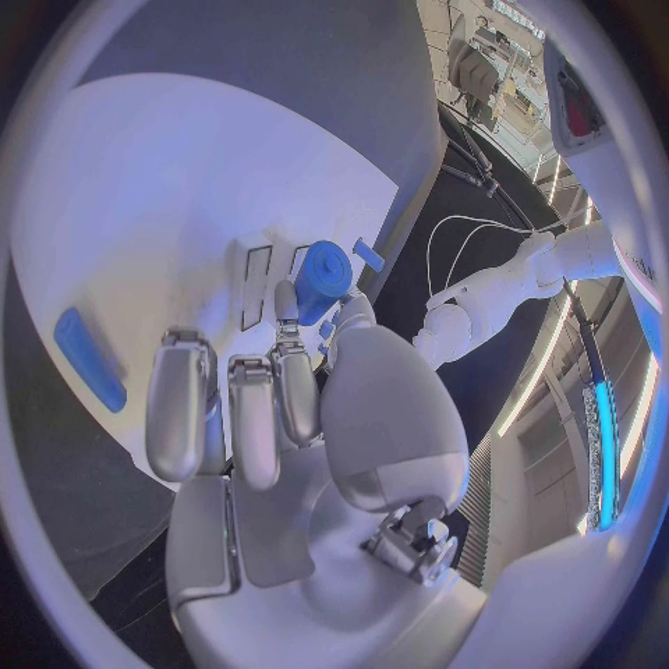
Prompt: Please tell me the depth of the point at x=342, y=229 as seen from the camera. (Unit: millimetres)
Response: about 186 millimetres

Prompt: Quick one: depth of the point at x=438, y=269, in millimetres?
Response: about 609 millimetres

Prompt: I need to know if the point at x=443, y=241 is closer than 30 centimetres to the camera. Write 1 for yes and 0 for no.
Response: 0

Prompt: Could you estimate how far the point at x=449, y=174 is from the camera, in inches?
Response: about 19.3 inches

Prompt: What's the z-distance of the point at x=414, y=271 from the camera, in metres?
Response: about 0.662 metres

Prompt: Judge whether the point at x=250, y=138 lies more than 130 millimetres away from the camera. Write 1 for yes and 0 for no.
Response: 0

